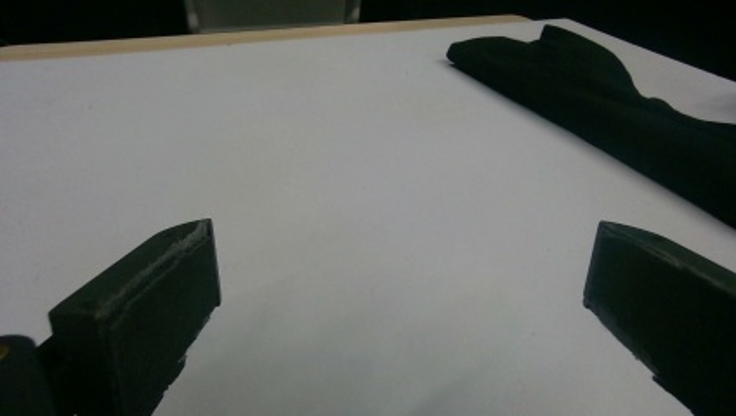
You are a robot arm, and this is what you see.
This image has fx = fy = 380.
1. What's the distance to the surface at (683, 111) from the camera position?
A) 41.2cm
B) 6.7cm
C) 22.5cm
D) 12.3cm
A)
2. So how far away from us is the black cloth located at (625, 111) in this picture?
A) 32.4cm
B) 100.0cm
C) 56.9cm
A)
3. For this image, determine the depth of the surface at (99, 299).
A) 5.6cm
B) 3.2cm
A)
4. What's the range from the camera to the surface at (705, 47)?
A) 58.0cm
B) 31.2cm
A)
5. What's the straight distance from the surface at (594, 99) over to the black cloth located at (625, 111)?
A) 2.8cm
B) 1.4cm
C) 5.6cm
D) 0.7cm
A)
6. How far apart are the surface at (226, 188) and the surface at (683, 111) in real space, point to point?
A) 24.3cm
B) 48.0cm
B)
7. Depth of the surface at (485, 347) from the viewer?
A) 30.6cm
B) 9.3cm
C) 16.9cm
C)
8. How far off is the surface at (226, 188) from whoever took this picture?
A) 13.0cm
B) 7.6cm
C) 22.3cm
C)
